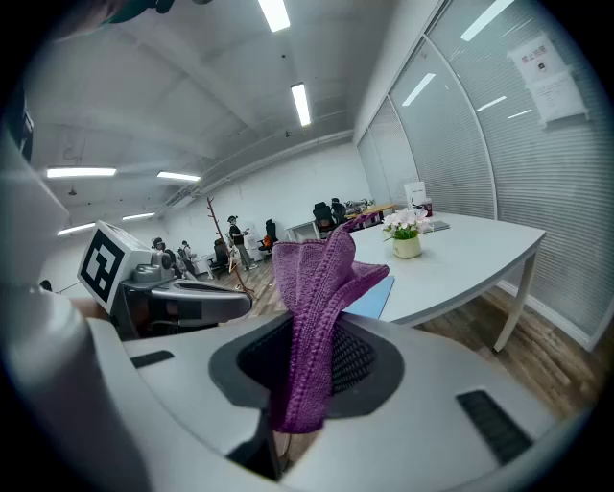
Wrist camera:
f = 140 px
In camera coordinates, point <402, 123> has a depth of 1.40 m.
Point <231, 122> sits 2.44 m from the camera.
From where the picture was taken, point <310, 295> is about 0.10 m away.
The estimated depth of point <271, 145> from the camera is 3.55 m.
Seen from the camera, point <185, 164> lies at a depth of 3.11 m.
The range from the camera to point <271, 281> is 2.80 m.
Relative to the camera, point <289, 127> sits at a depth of 3.03 m.
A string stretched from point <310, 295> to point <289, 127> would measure 4.14 m.
